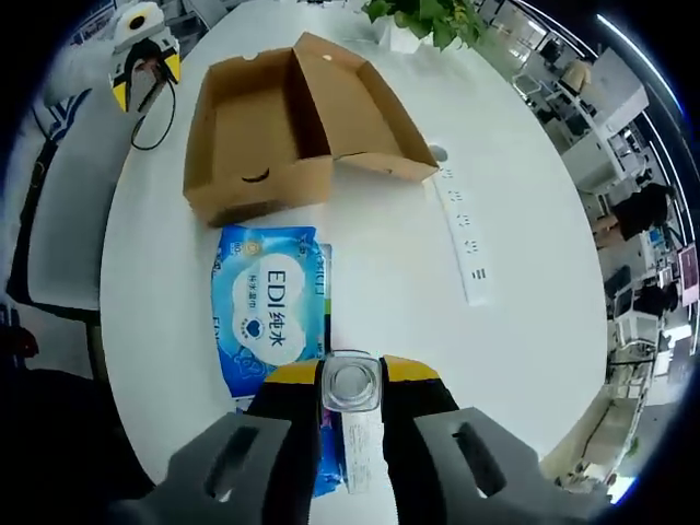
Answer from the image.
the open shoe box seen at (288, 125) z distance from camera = 0.311 metres.
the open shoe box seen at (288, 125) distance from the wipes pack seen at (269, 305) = 0.277 metres.
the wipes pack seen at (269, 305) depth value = 0.209 metres.
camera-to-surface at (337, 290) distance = 0.262 metres.
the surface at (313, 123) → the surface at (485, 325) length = 0.353 metres.
